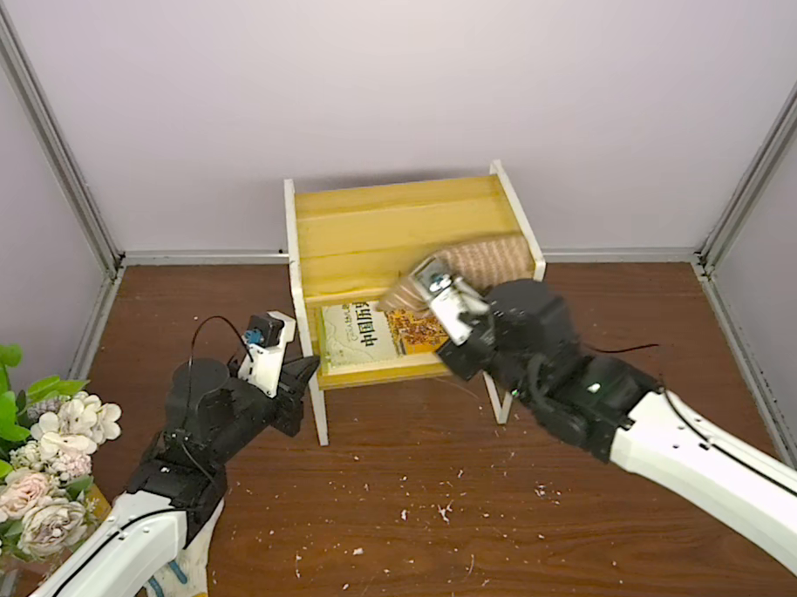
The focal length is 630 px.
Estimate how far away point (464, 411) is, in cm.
101.8
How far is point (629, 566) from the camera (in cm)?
86.1
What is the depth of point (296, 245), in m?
0.75
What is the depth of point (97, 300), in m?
1.25
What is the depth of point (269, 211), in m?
0.79
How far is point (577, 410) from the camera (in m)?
0.53
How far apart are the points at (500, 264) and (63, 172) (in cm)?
79.0
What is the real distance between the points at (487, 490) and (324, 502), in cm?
24.2
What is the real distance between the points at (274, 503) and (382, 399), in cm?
23.5
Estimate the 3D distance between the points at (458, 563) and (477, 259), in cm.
43.2
